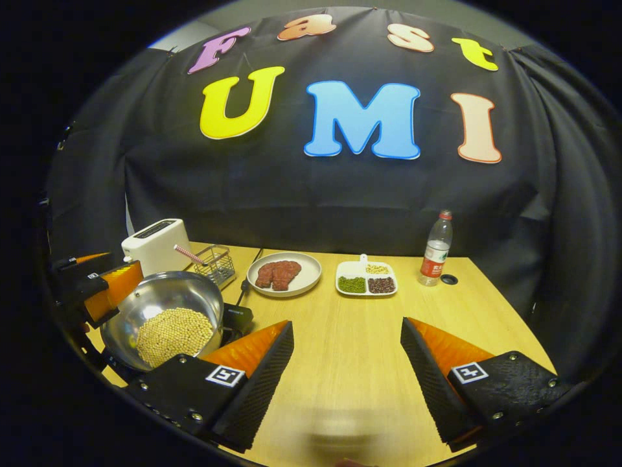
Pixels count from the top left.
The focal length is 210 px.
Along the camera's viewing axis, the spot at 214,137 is 626 millimetres out.
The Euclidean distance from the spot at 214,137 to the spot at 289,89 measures 326 millimetres.
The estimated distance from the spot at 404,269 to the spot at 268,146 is 629 millimetres.
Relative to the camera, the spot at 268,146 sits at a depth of 634 millimetres.
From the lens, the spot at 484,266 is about 580 millimetres away.
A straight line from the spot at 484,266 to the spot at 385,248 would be 422 millimetres long.
